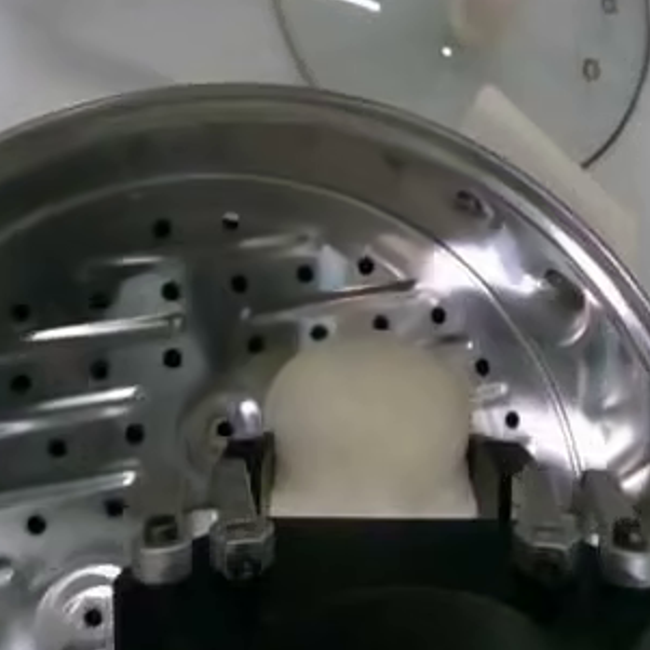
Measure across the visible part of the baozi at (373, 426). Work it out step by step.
Actual size ≈ 6.4 cm
Endpoints: (276, 431), (470, 422)
Size in pixels = sqrt((470 - 276)^2 + (431 - 422)^2) = 194 px
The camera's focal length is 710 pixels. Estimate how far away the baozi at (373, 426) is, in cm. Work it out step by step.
Depth = focal length * actual size / size in pixels = 710 * 6.4 / 194 = 23.4 cm
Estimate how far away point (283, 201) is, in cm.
26.6
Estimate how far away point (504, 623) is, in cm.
13.0
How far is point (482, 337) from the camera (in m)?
0.276
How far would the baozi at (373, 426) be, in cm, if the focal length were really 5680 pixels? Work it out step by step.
Depth = focal length * actual size / size in pixels = 5680 * 6.4 / 194 = 187.4 cm
